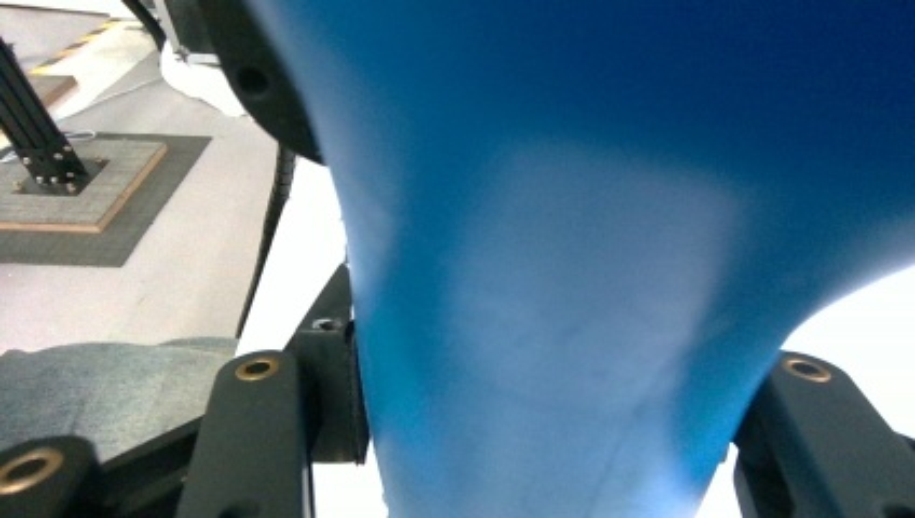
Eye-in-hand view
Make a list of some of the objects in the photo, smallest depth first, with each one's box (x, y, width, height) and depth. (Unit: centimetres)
1. gray fabric: [0, 339, 237, 123], 31.8 cm
2. gray mat: [0, 134, 211, 134], 119.5 cm
3. black metal post: [0, 39, 88, 155], 127.6 cm

